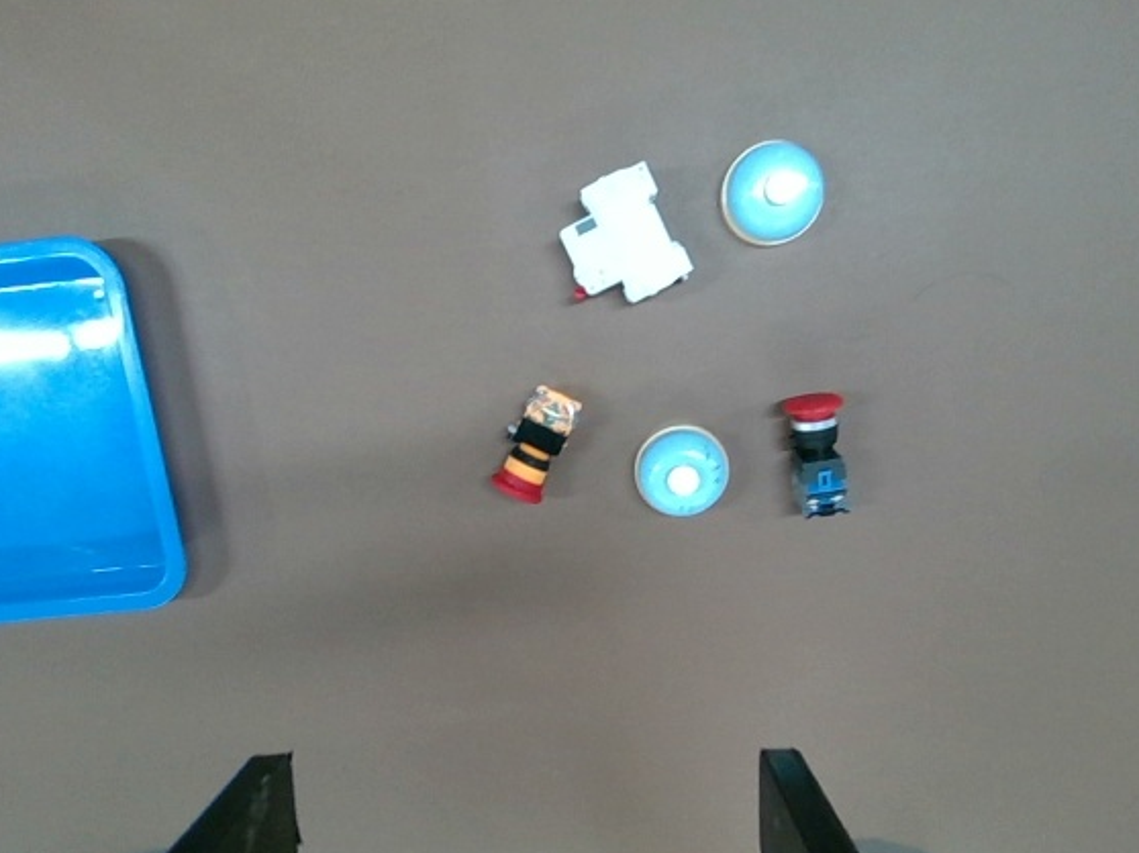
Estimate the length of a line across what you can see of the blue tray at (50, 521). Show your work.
Physical span ≈ 26.5 cm
Edge pixels: (22, 244), (55, 616)
Apparent span = √((55 − 22)² + (616 − 244)²) = 373 px
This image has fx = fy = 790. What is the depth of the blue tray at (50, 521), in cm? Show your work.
Distance from the camera = focal length × physical span ÷ apparent span = 790 × 26.5 ÷ 373 = 56.1 cm
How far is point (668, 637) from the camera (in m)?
0.585
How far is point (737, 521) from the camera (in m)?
0.563
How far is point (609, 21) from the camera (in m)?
0.498
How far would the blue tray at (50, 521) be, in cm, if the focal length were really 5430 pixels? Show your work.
Distance from the camera = focal length × physical span ÷ apparent span = 5430 × 26.5 ÷ 373 = 385.8 cm
